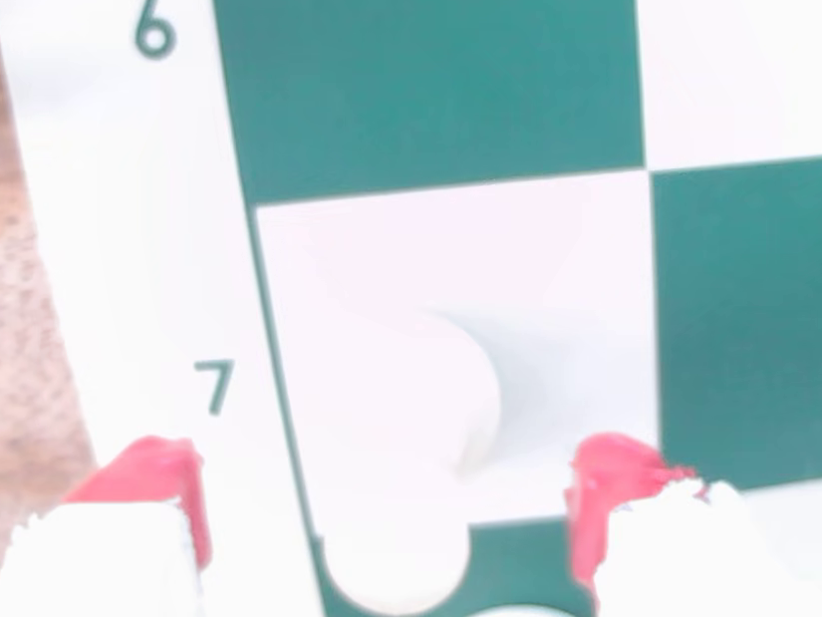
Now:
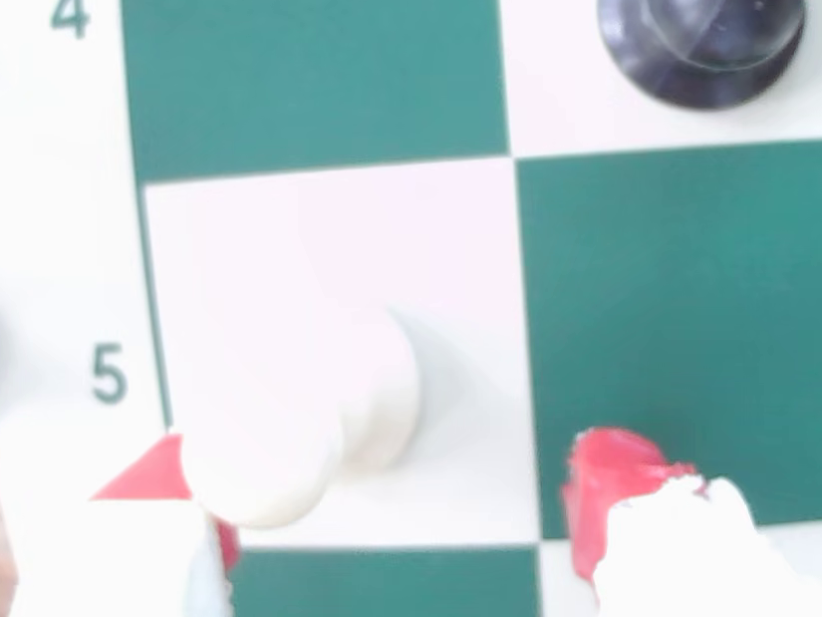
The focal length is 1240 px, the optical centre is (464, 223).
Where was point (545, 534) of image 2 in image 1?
out of view
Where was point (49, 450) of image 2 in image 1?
out of view
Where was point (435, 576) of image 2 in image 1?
out of view
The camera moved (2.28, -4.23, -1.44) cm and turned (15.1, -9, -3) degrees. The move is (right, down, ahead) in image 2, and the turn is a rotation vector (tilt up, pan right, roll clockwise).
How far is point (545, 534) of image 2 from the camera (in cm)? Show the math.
Same point in image 1: out of view, so can't triangulate
Depth by eye ≈ 11.6 cm
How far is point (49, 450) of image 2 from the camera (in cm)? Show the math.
Same point in image 1: out of view, so can't triangulate
Depth by eye ≈ 12.3 cm
